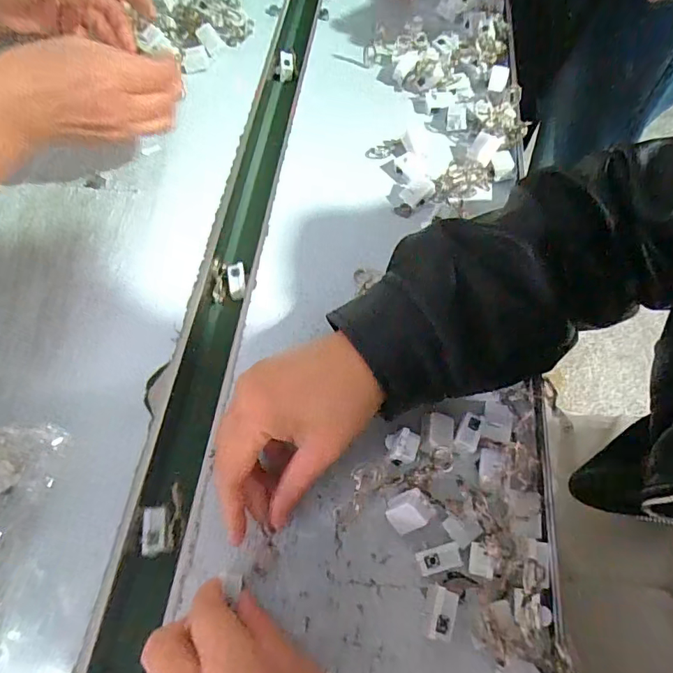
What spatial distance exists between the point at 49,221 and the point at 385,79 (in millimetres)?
358

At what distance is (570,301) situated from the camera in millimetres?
314

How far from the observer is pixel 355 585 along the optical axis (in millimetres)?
284

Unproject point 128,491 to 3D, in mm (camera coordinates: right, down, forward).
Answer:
(-133, 99, 306)

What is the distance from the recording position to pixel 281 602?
278 millimetres

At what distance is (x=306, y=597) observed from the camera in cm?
28.0

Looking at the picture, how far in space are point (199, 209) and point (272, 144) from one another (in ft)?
0.448

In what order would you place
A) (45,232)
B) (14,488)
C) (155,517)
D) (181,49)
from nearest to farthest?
(14,488), (155,517), (45,232), (181,49)

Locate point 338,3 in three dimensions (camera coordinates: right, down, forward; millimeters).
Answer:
(2, -395, 566)

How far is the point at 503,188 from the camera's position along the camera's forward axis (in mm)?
428

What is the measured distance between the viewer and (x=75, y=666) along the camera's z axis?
0.866ft

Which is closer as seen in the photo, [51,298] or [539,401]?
[539,401]

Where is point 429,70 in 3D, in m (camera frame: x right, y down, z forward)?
(0.091, -0.260, 0.468)

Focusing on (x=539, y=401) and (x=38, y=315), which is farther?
(x=38, y=315)

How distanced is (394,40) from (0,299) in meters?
0.449

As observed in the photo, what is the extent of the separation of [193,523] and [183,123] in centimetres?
36.5

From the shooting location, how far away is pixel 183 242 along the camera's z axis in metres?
0.402

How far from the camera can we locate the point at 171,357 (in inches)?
13.77

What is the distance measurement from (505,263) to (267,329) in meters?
0.176

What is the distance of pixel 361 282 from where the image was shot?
37.9 centimetres

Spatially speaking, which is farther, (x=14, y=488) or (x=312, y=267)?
(x=312, y=267)

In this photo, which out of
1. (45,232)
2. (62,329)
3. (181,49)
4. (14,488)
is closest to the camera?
(14,488)

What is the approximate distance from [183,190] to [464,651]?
0.406m
